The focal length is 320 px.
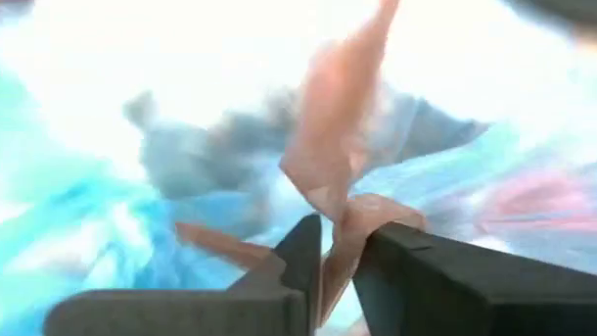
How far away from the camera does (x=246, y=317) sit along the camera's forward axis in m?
0.036

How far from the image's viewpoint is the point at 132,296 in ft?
0.125

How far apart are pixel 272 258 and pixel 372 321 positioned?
27 millimetres

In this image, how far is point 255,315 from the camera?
0.037 m

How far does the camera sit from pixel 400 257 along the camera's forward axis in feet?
0.222

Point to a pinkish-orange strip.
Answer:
[344,221]

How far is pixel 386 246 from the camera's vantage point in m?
0.075

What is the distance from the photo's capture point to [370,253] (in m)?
0.073

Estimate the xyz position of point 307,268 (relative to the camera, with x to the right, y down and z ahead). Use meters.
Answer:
(0.002, 0.022, 0.068)

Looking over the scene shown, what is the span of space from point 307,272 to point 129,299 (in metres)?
0.038

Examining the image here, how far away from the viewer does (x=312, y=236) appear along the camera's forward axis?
84 millimetres

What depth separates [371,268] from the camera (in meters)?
0.070

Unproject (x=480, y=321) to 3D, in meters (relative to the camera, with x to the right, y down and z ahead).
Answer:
(0.019, 0.016, 0.033)

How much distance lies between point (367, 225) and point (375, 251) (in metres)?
0.016
